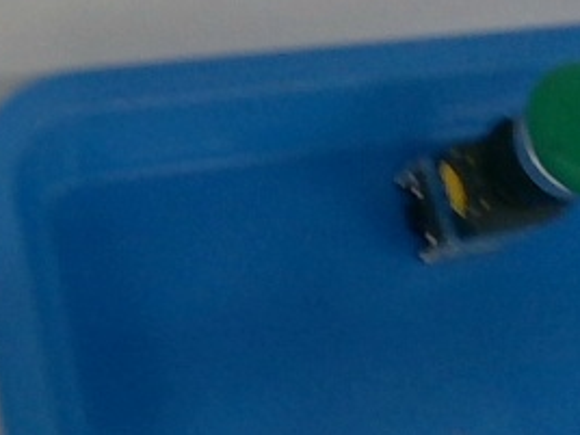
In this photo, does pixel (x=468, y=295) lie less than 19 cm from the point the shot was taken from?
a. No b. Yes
a
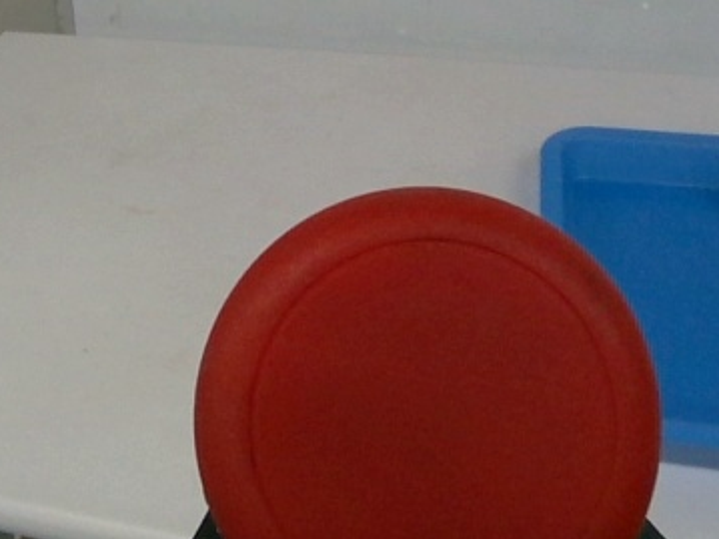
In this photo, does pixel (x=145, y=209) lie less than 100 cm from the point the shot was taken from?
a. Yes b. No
a
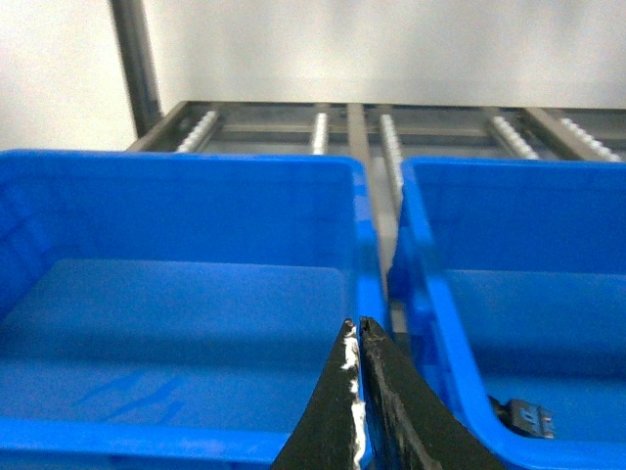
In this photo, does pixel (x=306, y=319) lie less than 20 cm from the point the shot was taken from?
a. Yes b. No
b
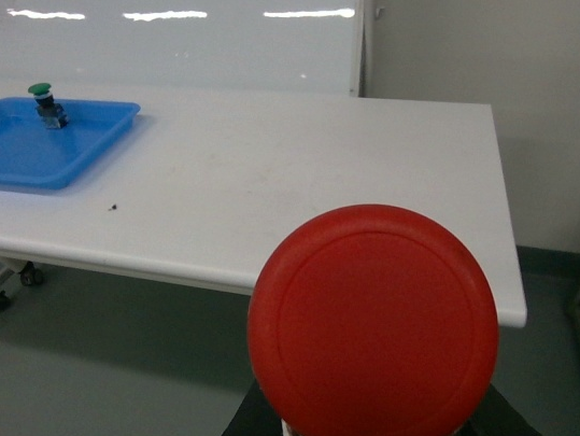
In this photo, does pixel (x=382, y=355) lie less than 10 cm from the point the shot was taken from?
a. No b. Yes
b
